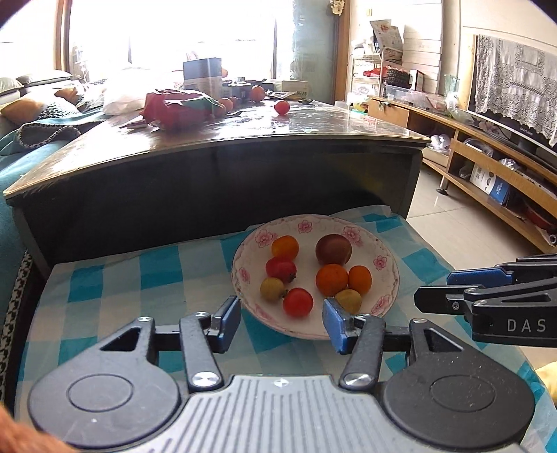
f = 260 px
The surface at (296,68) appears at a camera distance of eighty-six inches.
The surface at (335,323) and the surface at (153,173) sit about ten inches from each other.
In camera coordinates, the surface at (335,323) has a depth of four inches.
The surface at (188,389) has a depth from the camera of two inches.
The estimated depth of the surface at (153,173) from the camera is ten inches.
